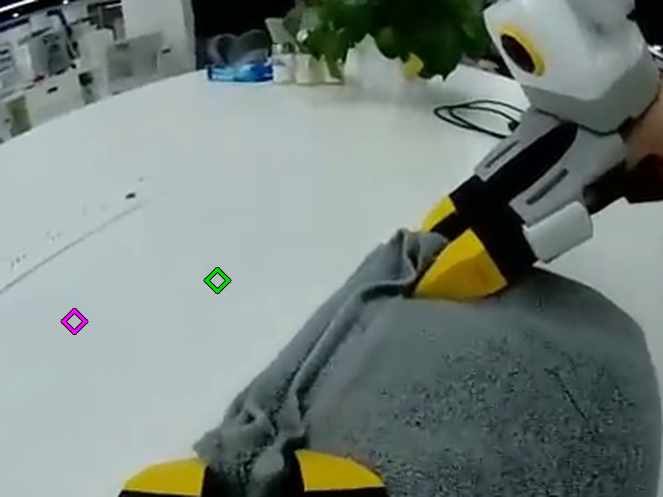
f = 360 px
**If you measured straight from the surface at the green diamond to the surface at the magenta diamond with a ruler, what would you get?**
Around 9.2cm.

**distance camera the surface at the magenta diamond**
Around 17.0cm.

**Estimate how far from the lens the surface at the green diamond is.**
Around 20.7cm.

